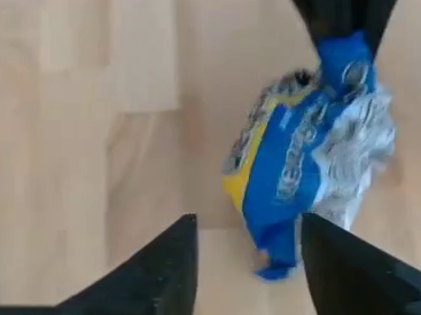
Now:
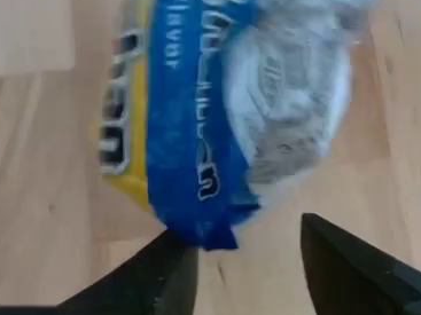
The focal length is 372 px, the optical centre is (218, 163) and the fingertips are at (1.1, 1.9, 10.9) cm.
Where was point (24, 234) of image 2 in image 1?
[139, 220]
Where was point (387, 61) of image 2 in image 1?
[402, 114]
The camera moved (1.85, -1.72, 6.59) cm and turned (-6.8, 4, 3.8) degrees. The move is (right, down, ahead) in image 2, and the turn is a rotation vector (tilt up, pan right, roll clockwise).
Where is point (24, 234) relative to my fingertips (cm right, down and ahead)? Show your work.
Match in image 1: (139, 220)
Lens distortion: small
Corrected for the turn = (139, 220) rotated by (6.8, -4, -3.8) degrees = (115, 182)
Disparity in x = 115 - 24 = 91 px
Pixels from centre = 115 - 218 = -103 px
Depth = (focal length * move right - pixels from centre * move ahead) / disparity = (372 * 1.85 - (-103) * 6.59) / 91 = (688.2 - (-678.77)) / 91 = 1366.97 / 91 = 15.0 cm
Right of the camera = (x - centre x) * depth / focal length = (24 - 218) * 15.0 / 372 = -7.8 cm
Down from the camera = (y - centre y) * depth / focal length = (234 - 163) * 15.0 / 372 = 2.9 cm
From the fingertips = (right, down, depth) - fingertips = (-7.8, 2.9, 15.0) - (1.1, 1.9, 10.9) = (-8.9, 1.0, 4.1) cm
Between the fingers? no
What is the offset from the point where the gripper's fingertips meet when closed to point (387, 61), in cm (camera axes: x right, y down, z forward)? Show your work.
Match in image 1: (402, 114)
Lens distortion: small
Corrected for the turn = (402, 114) rotated by (6.8, -4, -3.8) degrees = (370, 59)
Disparity in x = 370 - 387 = -17 px
Pixels from centre = 370 - 218 = 152 px
Depth = (focal length * move right - pixels from centre * move ahead) / disparity = (372 * 1.85 - 152 * 6.59) / (-17) = (688.2 - 1001.68) / (-17) = -313.48 / (-17) = 18.4 cm
Right of the camera = (x - centre x) * depth / focal length = (387 - 218) * 18.4 / 372 = 8.4 cm
Down from the camera = (y - centre y) * depth / focal length = (61 - 163) * 18.4 / 372 = -5.0 cm
From the fingertips = (right, down, depth) - fingertips = (8.4, -5.0, 18.4) - (1.1, 1.9, 10.9) = (7.3, -6.9, 7.5) cm
Between the fingers? no
